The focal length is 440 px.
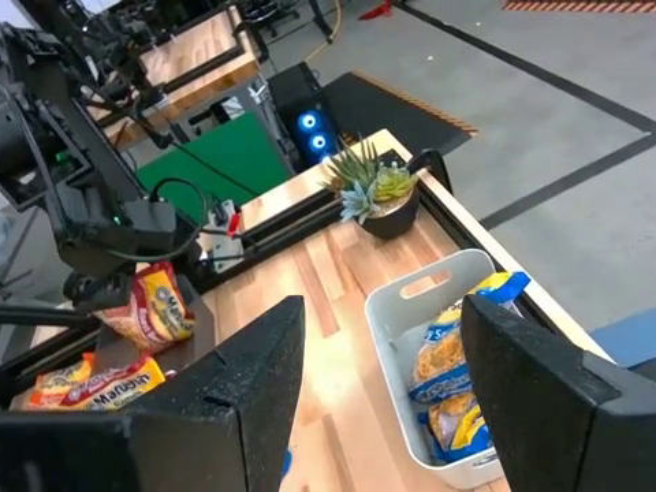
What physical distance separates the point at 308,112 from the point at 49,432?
2.17 meters

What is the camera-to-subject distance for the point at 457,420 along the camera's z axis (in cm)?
38.6

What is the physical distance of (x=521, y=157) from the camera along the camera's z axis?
76.56 inches

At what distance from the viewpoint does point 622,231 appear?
146.2cm

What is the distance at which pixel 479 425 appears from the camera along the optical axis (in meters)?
0.36

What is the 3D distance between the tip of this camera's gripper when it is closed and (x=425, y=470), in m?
0.36

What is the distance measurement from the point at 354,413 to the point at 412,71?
2.94m

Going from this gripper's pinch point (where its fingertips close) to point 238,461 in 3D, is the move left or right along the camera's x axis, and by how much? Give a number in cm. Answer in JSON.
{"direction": "left", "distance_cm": 2.9}

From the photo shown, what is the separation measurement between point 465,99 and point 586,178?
39.77 inches

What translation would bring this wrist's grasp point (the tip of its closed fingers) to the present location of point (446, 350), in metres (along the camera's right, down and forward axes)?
(0.090, 0.076, 0.286)

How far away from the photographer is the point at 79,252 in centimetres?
41.6

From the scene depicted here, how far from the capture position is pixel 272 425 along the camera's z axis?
7.8 cm

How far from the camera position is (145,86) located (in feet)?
5.29

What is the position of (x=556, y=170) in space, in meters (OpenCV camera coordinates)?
(0.957, -0.317, 1.800)

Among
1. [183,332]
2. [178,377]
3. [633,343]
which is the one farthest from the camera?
[633,343]

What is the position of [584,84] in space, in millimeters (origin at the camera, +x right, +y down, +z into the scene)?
(1292, -816, 2154)

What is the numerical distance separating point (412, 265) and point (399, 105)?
233.3 centimetres

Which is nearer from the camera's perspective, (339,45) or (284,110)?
(284,110)

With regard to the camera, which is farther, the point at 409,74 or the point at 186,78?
the point at 409,74

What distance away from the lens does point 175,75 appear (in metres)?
1.79

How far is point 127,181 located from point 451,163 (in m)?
1.75

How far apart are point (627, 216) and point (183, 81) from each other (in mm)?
1657

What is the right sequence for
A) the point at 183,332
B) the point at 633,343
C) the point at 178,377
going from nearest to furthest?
the point at 178,377 < the point at 183,332 < the point at 633,343

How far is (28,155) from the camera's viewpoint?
40.9 cm

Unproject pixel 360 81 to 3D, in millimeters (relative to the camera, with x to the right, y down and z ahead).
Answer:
(239, -1202, 3232)

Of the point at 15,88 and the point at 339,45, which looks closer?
the point at 15,88

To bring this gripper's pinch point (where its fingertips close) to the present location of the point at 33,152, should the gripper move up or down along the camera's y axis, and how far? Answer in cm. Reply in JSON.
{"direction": "up", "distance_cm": 10.0}
